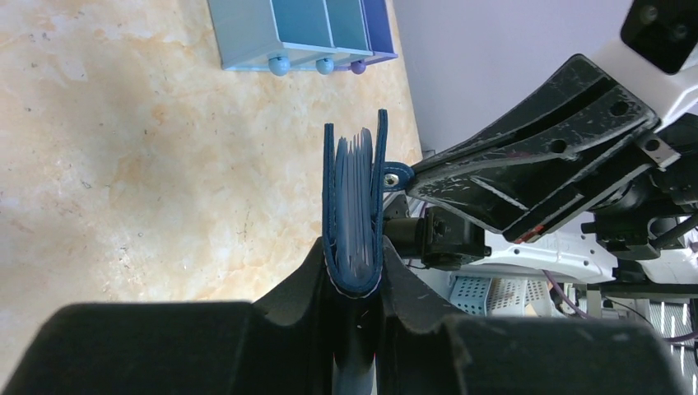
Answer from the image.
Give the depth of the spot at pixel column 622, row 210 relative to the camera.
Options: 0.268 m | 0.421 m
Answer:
0.268 m
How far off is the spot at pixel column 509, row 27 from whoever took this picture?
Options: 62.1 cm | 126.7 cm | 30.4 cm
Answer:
62.1 cm
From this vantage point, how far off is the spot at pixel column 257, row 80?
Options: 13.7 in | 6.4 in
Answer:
13.7 in
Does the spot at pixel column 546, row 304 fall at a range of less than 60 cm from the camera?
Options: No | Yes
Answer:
No
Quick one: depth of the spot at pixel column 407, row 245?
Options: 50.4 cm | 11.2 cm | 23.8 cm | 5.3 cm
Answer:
50.4 cm
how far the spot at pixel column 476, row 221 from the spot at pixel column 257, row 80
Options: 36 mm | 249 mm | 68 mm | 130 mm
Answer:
249 mm
